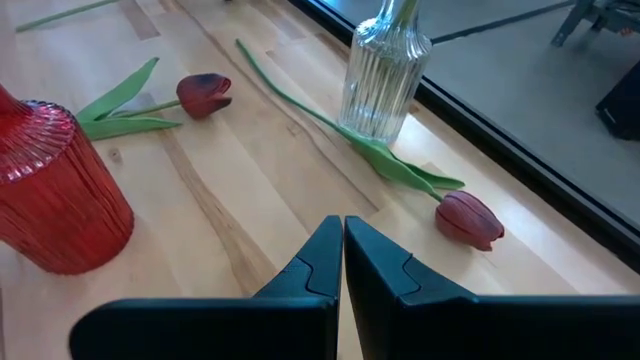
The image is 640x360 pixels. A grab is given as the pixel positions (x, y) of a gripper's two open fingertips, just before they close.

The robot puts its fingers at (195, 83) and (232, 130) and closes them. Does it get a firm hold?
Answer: Yes

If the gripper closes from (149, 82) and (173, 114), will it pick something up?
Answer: No

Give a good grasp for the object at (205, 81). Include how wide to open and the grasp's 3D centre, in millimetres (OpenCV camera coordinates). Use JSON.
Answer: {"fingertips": [[169, 112], [246, 92]], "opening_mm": 71, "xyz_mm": [-98, -68, 293]}

